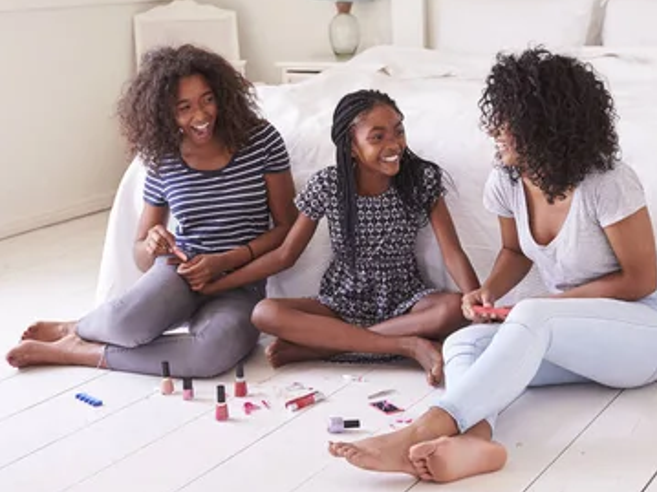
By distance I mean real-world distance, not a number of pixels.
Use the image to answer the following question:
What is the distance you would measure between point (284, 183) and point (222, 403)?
24.6 inches

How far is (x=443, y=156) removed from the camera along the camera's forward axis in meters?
2.86

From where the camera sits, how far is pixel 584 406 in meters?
2.37

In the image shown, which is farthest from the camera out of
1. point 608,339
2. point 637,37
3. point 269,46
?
point 269,46

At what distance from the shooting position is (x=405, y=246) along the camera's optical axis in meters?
2.72

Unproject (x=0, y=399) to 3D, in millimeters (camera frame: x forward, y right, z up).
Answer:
(2650, -696, -327)

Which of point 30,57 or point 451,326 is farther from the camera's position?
point 30,57

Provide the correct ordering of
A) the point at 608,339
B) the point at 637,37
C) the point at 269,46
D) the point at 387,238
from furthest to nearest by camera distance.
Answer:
the point at 269,46, the point at 637,37, the point at 387,238, the point at 608,339

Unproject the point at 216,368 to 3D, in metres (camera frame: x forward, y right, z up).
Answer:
(2.69, -0.24, -0.27)

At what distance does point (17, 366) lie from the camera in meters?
2.85

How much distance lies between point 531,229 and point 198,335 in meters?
0.77

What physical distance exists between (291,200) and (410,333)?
0.45 m

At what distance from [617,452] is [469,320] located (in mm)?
583

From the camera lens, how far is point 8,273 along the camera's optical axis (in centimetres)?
386

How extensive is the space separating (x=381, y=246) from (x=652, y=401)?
68cm

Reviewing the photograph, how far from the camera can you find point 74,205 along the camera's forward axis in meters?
4.73

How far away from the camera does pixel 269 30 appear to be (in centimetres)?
505

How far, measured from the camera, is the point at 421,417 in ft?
6.96

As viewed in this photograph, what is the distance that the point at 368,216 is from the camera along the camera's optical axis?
8.86ft

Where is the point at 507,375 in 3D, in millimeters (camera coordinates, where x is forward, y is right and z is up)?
(2133, 311, -225)

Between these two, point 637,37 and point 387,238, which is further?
point 637,37

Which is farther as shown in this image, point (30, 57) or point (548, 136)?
point (30, 57)

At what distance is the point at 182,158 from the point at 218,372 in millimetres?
508
